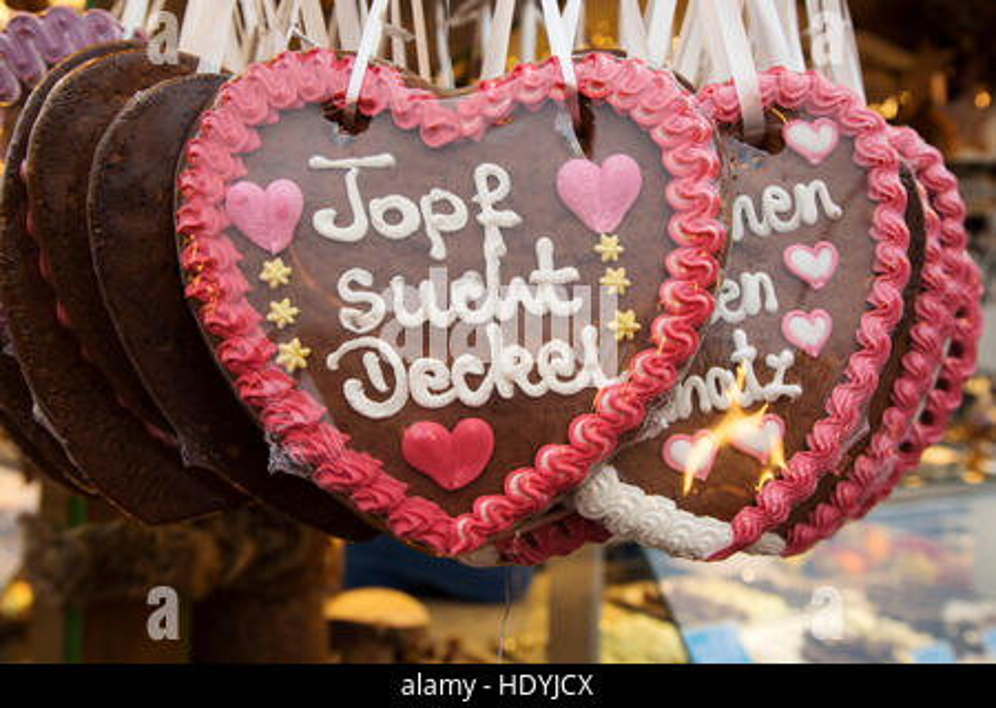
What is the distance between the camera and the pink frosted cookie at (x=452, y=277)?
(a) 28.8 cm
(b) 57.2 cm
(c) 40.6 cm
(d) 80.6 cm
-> c
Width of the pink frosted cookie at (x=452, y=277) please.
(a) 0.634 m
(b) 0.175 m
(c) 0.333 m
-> b
